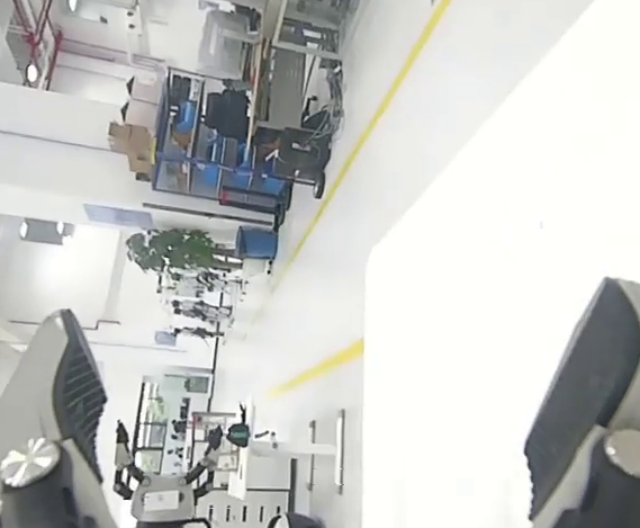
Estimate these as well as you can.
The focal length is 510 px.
[request] Tell me if the spot at pixel (580, 94) is nearer to the camera than 0.2 m.
[reply] no
[request] From where this photo was taken, how far away is the spot at pixel (325, 422), in m? Roughly is fine.
[reply] 3.4 m
[request] Depth-wise, which is further back, the spot at pixel (267, 115) or the spot at pixel (586, 368)?
[reply] the spot at pixel (267, 115)
[request] I need the actual distance from the spot at pixel (320, 384) to the spot at pixel (580, 94), not the on-screen one. I need it in m. Roughly is fine.
[reply] 3.4 m
